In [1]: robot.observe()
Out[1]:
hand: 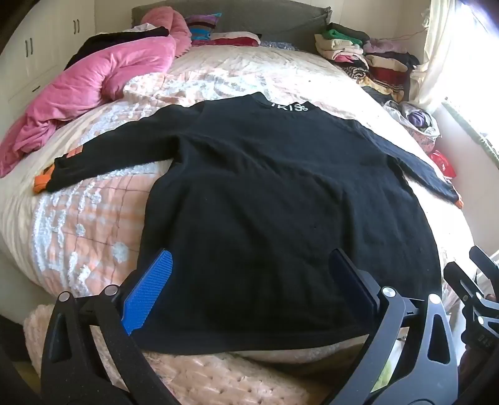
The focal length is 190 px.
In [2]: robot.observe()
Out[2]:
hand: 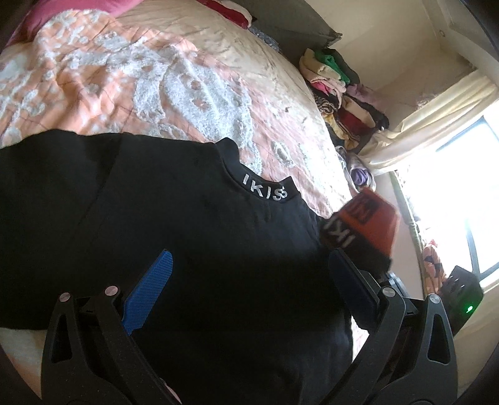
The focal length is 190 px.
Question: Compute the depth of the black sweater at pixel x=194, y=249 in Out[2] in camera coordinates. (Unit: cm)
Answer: Estimated at 15.4 cm.

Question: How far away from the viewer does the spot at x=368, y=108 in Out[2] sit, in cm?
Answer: It's about 142.6 cm away.

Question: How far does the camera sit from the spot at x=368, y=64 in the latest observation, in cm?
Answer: Close to 156.7 cm.

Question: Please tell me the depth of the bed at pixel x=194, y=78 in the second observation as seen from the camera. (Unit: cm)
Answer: Estimated at 27.6 cm.

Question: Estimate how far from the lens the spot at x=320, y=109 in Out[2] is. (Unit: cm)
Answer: Depth: 133.8 cm.

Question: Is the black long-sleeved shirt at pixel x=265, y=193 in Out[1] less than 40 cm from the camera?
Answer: Yes.

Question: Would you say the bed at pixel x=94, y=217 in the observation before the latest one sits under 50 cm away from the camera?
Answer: Yes.

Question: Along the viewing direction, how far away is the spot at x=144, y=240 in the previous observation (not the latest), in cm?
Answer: I'd say 17.5 cm.

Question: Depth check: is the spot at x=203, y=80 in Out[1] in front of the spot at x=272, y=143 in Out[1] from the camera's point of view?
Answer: No.

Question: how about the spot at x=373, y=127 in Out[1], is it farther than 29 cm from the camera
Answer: Yes.

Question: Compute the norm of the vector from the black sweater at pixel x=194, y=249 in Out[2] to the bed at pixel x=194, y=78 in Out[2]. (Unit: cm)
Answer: That's roughly 28.4 cm.

